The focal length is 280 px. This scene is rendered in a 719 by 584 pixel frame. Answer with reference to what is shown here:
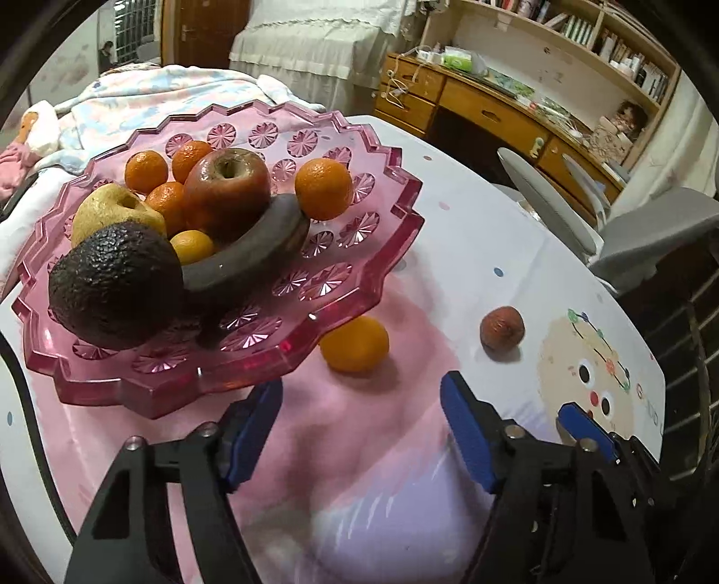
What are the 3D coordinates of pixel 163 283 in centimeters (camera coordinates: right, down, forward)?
(-8.1, -0.9, 9.4)

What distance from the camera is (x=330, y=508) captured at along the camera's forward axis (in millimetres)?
111

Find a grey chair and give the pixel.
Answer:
[652, 243]

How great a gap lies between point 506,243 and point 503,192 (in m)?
0.675

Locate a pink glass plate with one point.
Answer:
[180, 398]

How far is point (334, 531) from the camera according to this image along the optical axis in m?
0.104

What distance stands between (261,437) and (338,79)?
1.562 metres

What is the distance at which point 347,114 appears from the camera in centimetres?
122.6

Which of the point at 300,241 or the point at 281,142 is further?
the point at 281,142

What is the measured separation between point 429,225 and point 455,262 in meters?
0.045

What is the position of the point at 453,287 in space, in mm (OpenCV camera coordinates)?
(74, -14, 205)

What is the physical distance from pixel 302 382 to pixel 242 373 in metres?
0.068

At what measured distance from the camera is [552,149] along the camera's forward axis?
71.9 centimetres

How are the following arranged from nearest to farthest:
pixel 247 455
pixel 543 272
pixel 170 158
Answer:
pixel 247 455 < pixel 170 158 < pixel 543 272

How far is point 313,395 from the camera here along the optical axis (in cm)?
14.3

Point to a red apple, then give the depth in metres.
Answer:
(227, 191), 0.146 metres

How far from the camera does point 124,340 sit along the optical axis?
8.3 cm

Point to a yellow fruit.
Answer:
(113, 214)

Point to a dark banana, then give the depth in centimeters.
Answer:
(261, 252), 14.2 centimeters

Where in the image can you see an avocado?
(117, 288)

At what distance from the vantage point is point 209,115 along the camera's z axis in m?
0.195

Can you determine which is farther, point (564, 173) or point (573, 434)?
point (564, 173)

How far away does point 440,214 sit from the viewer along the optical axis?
0.256m
